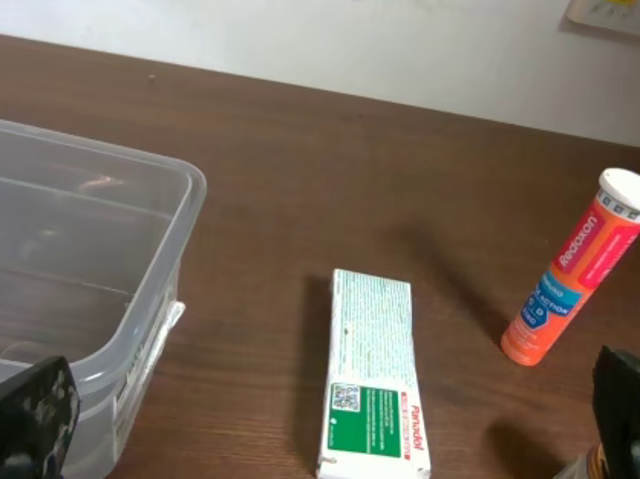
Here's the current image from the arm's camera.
offset from gripper axis to the green-and-white box seen at x=374, y=438 = right 27 millimeters; down 123 millimeters
lateral correction for the white cap seen at x=626, y=185 = right
the container seen at x=9, y=227 offset from fingertips along pointing direction = 170 millimeters
the container seen at x=9, y=227 left/right of gripper = left
